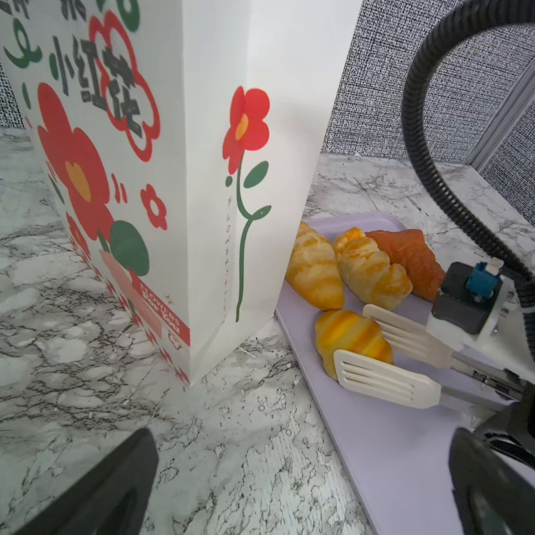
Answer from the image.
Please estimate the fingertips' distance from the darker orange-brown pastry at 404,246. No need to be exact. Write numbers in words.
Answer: Three hundred forty-six millimetres.
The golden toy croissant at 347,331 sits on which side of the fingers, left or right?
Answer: Right.
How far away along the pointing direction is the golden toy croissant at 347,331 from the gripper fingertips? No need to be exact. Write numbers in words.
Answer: One hundred sixty-eight millimetres.
